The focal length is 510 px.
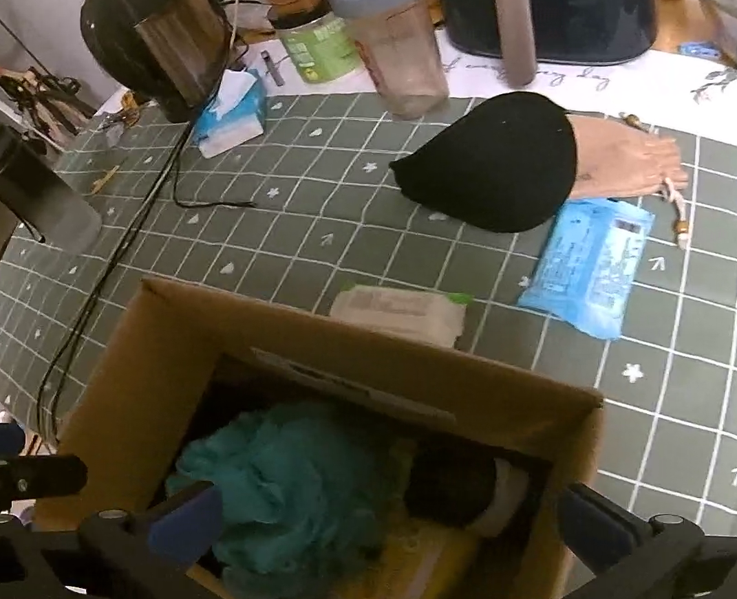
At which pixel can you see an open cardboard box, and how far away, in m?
(345,359), 0.248 m

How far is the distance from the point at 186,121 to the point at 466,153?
1.751 feet

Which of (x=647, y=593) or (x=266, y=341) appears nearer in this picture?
(x=647, y=593)

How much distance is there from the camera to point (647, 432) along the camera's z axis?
30.2cm

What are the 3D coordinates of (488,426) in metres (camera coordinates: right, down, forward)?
(0.057, 0.059, 0.235)

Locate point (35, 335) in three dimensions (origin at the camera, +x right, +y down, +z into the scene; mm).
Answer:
(-453, 34, 596)

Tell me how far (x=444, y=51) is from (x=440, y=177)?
326 millimetres

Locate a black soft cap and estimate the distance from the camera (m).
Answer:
(495,167), 0.354 m

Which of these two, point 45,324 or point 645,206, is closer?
point 645,206

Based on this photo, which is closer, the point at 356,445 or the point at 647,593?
the point at 647,593

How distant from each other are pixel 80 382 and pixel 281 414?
0.355 meters

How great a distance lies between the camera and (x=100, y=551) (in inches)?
2.64

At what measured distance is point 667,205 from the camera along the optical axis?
0.386 m

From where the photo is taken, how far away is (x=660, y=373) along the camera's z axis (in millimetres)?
319

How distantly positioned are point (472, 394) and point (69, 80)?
6.752 ft

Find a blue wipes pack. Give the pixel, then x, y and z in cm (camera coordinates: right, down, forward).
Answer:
(592,264), at (16.9, -3.0, 36.5)

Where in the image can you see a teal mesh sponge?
(289, 491)

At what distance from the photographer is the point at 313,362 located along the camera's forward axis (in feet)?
0.886

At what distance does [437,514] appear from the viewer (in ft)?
0.855

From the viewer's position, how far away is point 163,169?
646 millimetres

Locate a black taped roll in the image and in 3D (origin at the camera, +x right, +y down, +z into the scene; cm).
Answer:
(460, 491), at (4.8, 9.9, 25.3)

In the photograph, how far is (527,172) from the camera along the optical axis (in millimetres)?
360

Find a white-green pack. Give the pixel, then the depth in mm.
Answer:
(399, 312), 395 mm
